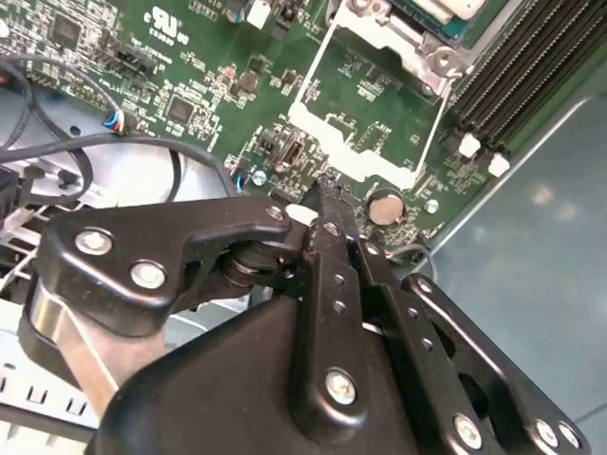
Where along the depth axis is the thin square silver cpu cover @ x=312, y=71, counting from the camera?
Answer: 18 cm, roughly.
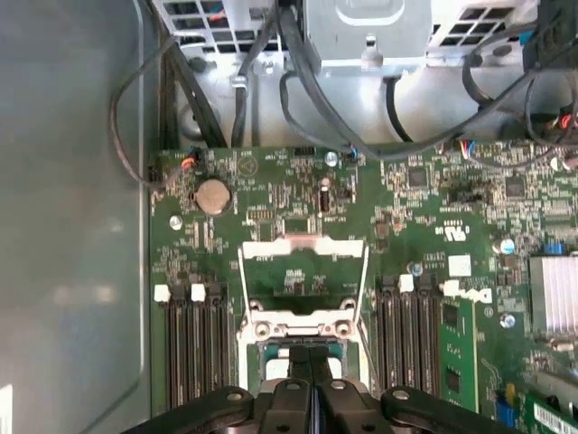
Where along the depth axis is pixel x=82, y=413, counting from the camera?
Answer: 15 cm, roughly.
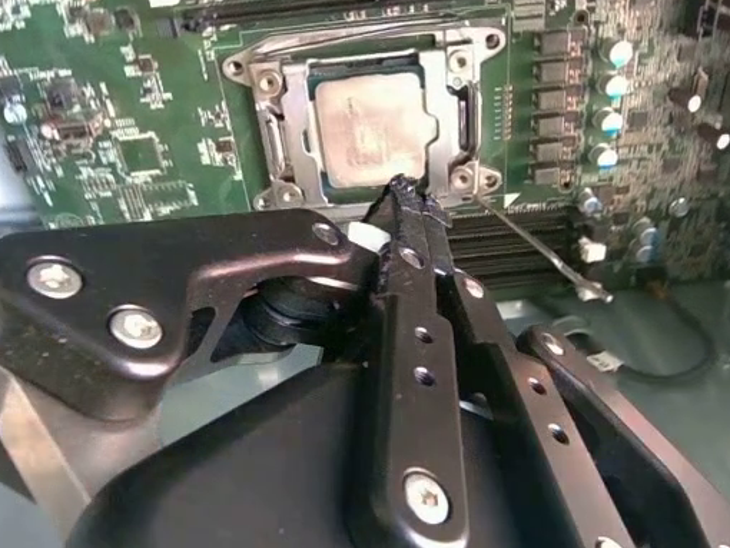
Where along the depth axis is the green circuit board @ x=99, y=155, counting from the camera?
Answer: 22 cm, roughly.
